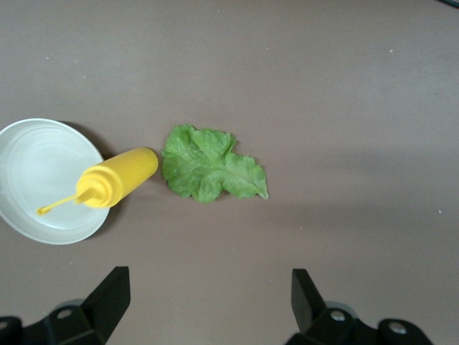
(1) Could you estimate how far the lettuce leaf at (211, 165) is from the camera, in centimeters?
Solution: 41.2 cm
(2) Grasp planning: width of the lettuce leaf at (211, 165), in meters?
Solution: 0.098 m
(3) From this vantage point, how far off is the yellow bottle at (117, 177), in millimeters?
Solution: 293 mm
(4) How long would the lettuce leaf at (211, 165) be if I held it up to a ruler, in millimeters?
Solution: 146 mm
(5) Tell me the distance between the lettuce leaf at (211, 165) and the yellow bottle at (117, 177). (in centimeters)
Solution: 15.1 cm
